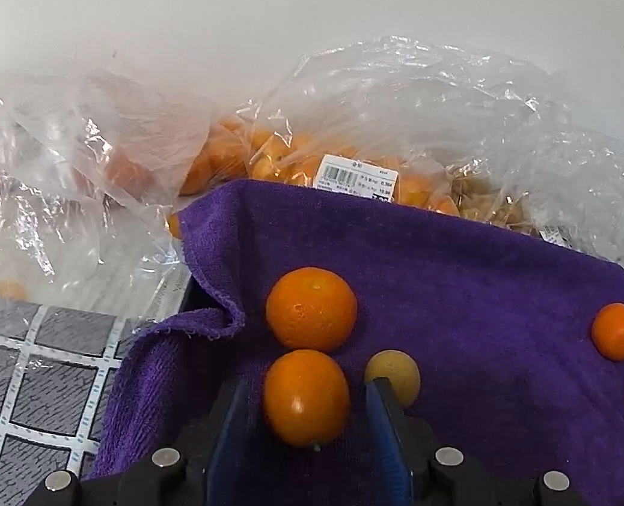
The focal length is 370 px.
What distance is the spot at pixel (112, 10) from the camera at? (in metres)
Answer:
It's roughly 0.270 m from the lens.
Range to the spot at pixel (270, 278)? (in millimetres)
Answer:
Maybe 194 mm.
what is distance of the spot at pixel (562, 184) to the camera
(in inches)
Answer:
The spot at pixel (562, 184) sits about 11.7 in away.
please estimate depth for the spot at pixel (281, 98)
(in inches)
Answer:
I'd say 10.8 in.
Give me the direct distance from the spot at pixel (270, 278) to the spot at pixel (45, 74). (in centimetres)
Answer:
Just about 36.2 cm.
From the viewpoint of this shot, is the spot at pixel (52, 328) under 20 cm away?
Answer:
yes
